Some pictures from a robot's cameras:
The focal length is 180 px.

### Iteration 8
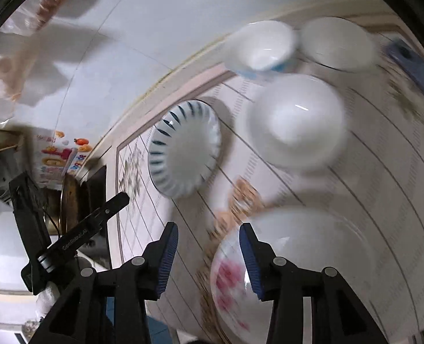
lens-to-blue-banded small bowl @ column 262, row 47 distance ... 228 mm
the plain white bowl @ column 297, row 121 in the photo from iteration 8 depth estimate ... 212 mm

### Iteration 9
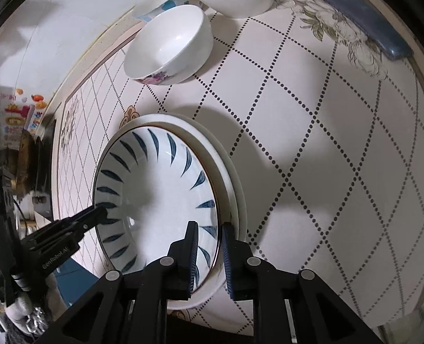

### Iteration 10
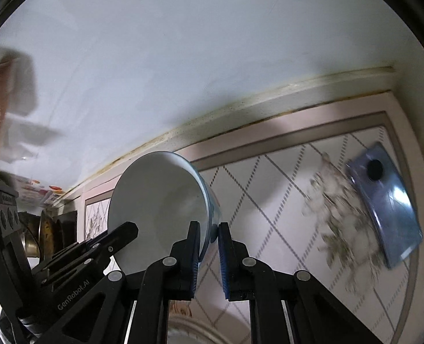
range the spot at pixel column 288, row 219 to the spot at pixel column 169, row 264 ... 179 mm
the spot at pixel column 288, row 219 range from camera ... 205 mm
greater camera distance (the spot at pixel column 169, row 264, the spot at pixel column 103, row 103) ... The spot at pixel column 103, row 103

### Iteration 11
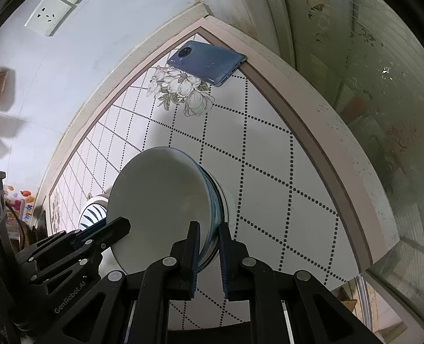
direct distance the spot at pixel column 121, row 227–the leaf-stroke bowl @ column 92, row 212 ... 177 mm
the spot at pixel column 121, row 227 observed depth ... 137 mm
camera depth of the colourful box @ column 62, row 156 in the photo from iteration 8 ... 565 mm
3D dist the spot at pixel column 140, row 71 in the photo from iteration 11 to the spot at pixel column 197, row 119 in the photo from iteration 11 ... 248 mm
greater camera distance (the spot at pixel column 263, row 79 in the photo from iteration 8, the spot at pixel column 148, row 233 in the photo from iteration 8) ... The spot at pixel column 148, row 233 in the photo from iteration 8
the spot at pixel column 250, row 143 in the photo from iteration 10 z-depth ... 260 mm
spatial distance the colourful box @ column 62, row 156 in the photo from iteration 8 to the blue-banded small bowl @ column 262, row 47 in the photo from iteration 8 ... 812 mm
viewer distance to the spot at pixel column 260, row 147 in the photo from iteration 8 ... 207 mm
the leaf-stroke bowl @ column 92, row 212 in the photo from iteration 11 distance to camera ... 256 mm
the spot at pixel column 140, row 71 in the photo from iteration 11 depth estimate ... 351 mm
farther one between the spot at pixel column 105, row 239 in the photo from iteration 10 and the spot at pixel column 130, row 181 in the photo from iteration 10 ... The spot at pixel column 130, row 181 in the photo from iteration 10
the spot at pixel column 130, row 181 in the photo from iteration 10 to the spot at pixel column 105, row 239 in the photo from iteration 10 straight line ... 58 mm
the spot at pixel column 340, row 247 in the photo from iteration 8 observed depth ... 132 mm
